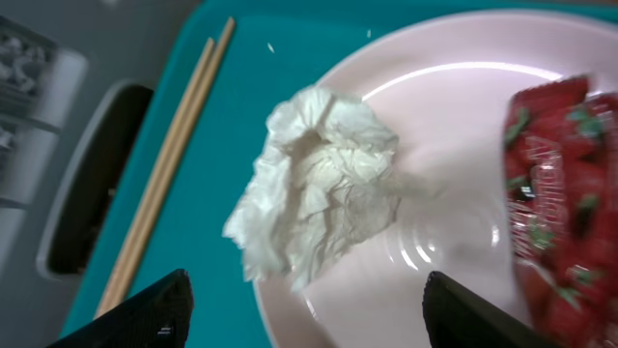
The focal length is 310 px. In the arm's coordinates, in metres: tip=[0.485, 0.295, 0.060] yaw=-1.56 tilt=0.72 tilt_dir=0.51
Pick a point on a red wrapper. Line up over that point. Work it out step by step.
Red wrapper: at (561, 130)
Where the gripper would land: (353, 268)
Gap right in the image ≈ 0.083 m
Gap up in the image ≈ 0.053 m
Image right, in the arm's axes = (cos(yaw), sin(yaw)) = (cos(-1.56), sin(-1.56)) = (0.011, -1.000)
Image up, in the arm's axes = (-sin(yaw), cos(yaw)) = (1.000, 0.011)
Move = gap right · image right + gap up · image up = 0.083 · (0.011, -1.000) + 0.053 · (1.000, 0.011) = (0.054, -0.082) m
Target = tip + move = (0.485, 0.295) + (0.054, -0.082) = (0.539, 0.213) m
Distance to move = √(0.054² + (-0.082)²) = 0.098 m
Already lined up (within 0.02 m)? 0.098 ≥ 0.02, so no
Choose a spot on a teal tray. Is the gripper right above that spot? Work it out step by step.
Teal tray: at (314, 30)
Where the gripper would land: (353, 268)
Gap right in the image ≈ -0.024 m
Gap up in the image ≈ 0.137 m
Image right, in the arm's axes = (cos(yaw), sin(yaw)) = (cos(-1.56), sin(-1.56)) = (0.011, -1.000)
Image up, in the arm's axes = (-sin(yaw), cos(yaw)) = (1.000, 0.011)
Move = gap right · image right + gap up · image up = -0.024 · (0.011, -1.000) + 0.137 · (1.000, 0.011) = (0.137, 0.026) m
Target = tip + move = (0.485, 0.295) + (0.137, 0.026) = (0.622, 0.321) m
Distance to move = √(0.137² + 0.026²) = 0.139 m
Lined up (within 0.02 m)? 0.139 ≥ 0.02, so no
